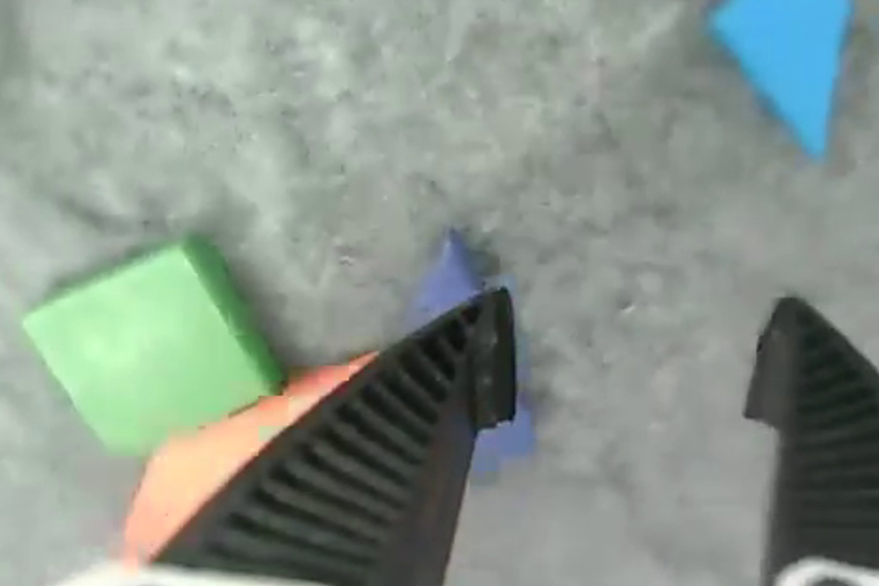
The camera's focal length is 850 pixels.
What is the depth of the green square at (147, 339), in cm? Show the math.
Real span ≈ 3.5 cm
Edge pixels: (113, 268), (190, 428)
Span in the image = √((190 − 113)² + (428 − 268)²) = 178 px
Distance = focal length × real span / span in the image = 850 × 3.5 / 178 = 16.7 cm
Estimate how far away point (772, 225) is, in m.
0.180
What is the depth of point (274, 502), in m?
0.087
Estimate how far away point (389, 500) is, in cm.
8.8
